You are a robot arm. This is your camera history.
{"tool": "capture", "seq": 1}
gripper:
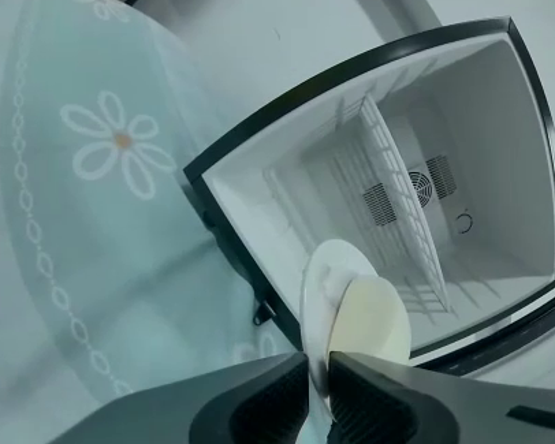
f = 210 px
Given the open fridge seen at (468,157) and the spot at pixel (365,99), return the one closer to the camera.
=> The spot at pixel (365,99)
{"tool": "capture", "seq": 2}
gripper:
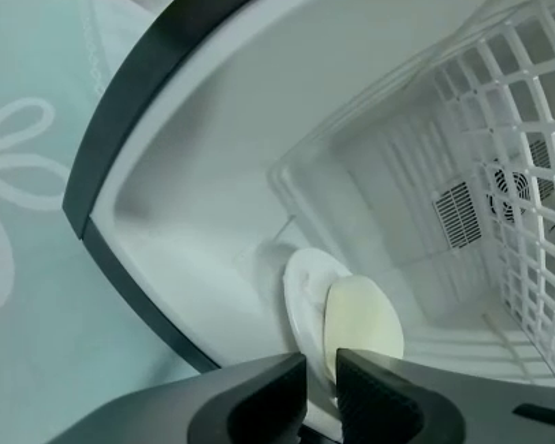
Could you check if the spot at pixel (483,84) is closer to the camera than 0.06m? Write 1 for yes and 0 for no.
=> 0
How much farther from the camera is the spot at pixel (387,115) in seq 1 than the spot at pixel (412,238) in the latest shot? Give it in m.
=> 0.100m
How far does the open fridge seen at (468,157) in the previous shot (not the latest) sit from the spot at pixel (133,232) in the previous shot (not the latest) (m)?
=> Approximately 0.509m
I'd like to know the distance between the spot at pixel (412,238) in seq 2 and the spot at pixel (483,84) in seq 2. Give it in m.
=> Approximately 0.193m
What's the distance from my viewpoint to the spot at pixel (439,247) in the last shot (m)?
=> Approximately 0.222m
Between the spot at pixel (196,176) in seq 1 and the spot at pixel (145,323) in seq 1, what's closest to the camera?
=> The spot at pixel (145,323) in seq 1
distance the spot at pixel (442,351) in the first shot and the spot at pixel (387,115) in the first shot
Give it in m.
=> Approximately 0.415m
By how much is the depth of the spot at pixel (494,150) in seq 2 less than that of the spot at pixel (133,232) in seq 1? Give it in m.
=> 0.084m
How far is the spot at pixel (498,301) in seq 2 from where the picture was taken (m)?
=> Approximately 0.184m
